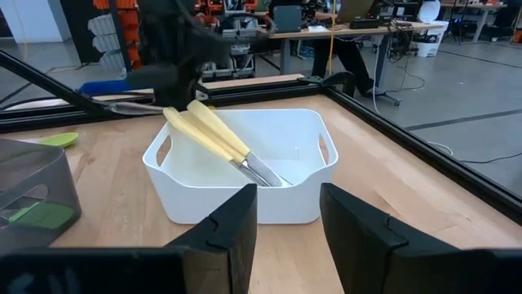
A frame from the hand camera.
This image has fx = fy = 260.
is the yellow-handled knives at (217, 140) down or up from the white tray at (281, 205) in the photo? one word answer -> up
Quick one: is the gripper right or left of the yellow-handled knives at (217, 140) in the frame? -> right
